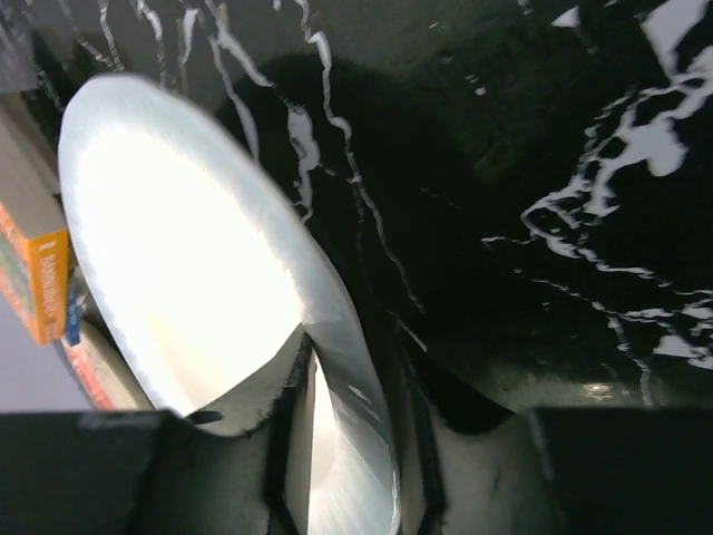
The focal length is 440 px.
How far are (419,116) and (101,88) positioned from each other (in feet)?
0.34

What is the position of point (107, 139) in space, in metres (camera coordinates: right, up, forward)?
(-0.091, 0.047, 0.155)

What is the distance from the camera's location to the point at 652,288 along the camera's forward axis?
0.10 meters

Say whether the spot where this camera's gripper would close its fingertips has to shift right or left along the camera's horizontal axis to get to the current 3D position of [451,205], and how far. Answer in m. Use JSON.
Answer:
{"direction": "right", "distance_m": 0.027}

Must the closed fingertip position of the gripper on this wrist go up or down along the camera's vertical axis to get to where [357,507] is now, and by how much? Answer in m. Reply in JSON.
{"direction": "down", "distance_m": 0.062}

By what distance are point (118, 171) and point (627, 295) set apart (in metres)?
0.17

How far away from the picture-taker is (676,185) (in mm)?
85

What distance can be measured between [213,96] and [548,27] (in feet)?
0.41

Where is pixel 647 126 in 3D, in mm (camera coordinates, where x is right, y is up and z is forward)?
(56, 28, 84)

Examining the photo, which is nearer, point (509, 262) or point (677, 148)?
point (677, 148)

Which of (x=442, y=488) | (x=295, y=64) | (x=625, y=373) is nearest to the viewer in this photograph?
(x=442, y=488)

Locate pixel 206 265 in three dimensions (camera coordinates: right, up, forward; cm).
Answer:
(-6.4, 0.3, 18.1)

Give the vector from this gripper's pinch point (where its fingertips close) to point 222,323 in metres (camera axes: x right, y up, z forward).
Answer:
(-0.061, -0.004, 0.049)

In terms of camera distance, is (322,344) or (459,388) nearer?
(459,388)

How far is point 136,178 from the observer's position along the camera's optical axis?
6.46 inches

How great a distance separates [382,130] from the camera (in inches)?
4.88

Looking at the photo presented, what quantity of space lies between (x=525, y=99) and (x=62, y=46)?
250mm

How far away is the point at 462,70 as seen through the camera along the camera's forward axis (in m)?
0.10

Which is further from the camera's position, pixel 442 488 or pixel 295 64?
pixel 295 64

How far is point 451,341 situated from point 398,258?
1.27 inches

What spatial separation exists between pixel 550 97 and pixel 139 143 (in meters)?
0.13

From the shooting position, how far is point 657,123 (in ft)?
0.27

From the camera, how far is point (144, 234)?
0.631 feet

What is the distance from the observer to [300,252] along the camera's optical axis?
105 millimetres

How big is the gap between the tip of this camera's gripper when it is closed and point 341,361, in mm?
32

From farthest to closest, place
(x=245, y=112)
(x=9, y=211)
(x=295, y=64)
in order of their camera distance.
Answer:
(x=9, y=211)
(x=245, y=112)
(x=295, y=64)

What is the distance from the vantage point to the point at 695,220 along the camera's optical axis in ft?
0.28
